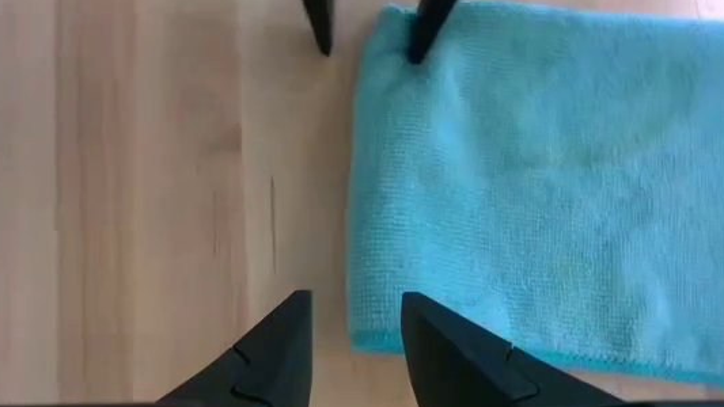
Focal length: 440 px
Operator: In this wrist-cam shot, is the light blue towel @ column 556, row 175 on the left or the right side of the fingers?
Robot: Right.
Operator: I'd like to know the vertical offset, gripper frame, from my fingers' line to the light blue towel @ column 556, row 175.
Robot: 1.6 centimeters up.
